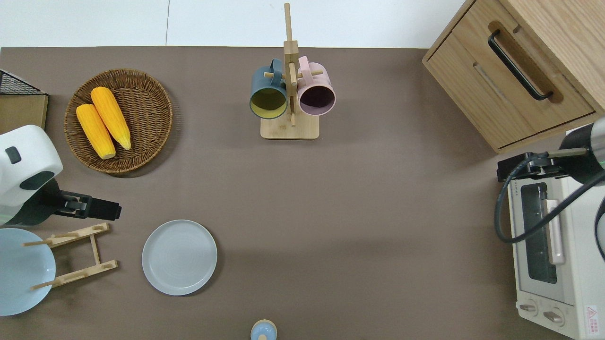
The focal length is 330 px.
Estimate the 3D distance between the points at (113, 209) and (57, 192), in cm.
7.5
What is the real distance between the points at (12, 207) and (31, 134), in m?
0.079
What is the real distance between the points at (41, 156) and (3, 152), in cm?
3.5
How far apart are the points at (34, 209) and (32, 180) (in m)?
0.063
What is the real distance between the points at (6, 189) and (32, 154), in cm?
4.1
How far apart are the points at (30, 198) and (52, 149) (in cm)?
7.0
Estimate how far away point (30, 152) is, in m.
0.344
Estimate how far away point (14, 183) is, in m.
0.333
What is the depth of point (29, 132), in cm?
35.2
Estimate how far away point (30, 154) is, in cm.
34.3
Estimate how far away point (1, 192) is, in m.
0.326
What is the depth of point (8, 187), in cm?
32.9
